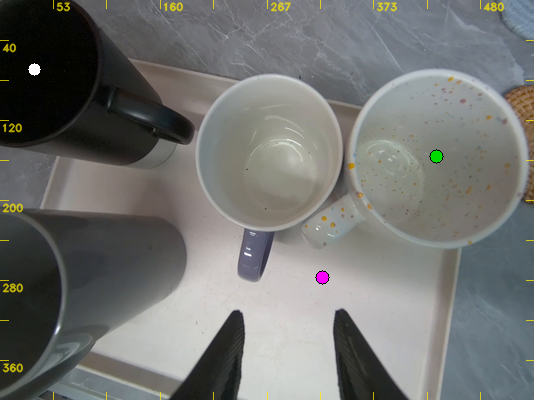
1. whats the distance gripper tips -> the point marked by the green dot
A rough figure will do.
approximately 166 millimetres
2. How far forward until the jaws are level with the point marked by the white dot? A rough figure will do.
approximately 120 millimetres
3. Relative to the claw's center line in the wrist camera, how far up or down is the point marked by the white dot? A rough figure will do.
89 millimetres up
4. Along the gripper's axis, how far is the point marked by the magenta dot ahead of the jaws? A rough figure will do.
approximately 89 millimetres
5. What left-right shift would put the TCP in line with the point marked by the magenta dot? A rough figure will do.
33 millimetres right
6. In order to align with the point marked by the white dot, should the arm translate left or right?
left
